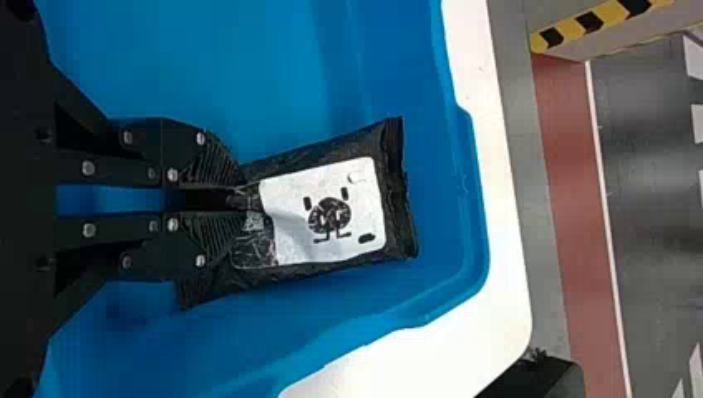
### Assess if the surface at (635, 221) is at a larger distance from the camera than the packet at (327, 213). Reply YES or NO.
YES

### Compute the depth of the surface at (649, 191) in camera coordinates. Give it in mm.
3441 mm

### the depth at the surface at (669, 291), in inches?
142.3 in

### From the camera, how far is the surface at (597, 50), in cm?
226.4 cm

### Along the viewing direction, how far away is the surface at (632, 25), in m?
1.868 m

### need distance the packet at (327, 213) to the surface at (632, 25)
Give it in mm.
2390 mm

